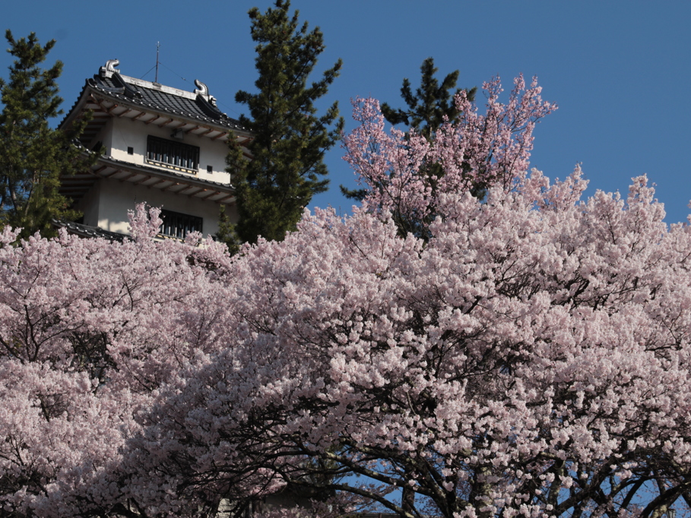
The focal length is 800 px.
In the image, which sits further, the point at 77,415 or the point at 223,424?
the point at 77,415

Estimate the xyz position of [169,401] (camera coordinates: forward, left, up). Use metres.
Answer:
(12.00, 2.64, -2.14)

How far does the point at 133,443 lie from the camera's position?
11.9m

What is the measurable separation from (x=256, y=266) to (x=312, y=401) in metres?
4.21

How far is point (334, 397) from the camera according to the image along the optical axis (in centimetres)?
1031

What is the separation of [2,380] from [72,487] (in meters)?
3.46

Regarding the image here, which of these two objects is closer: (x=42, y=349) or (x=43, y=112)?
(x=42, y=349)

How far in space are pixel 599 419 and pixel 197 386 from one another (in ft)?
19.0

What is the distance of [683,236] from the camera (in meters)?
14.3

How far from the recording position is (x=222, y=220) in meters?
25.5

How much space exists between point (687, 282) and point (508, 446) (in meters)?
4.75

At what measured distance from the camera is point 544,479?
36.3 ft

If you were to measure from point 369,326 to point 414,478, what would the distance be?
2396 millimetres

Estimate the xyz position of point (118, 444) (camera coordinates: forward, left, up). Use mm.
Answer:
(12204, 3469, -2837)

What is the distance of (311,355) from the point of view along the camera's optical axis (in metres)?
11.8

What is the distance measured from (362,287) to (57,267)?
685 cm

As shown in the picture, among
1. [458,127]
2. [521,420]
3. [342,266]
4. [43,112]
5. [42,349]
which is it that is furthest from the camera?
[43,112]

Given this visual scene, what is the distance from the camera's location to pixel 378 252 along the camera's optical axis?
43.5 ft

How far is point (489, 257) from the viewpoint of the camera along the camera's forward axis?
11.7m

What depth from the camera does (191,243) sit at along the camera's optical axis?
2220cm

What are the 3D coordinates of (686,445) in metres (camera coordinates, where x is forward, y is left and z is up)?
(10.35, -4.44, -2.43)

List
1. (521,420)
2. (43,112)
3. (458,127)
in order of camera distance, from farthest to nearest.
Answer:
(43,112), (458,127), (521,420)

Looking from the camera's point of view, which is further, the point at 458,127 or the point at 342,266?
the point at 458,127
